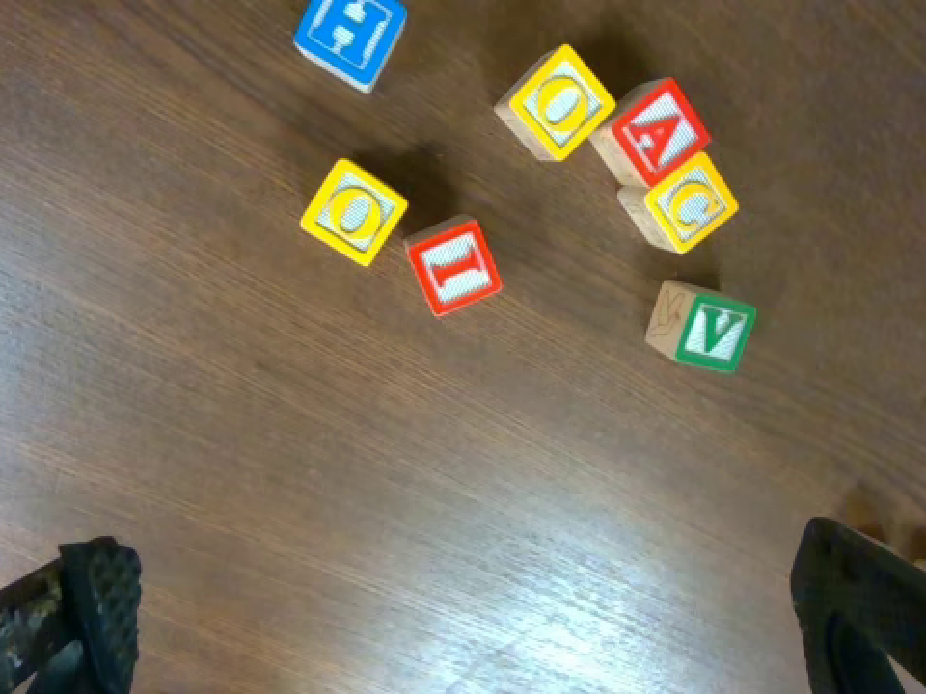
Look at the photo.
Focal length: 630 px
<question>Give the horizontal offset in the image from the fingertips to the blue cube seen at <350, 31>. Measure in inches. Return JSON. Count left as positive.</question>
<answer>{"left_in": 1.3}</answer>
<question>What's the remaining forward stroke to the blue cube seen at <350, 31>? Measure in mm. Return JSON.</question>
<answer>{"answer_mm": 173}</answer>
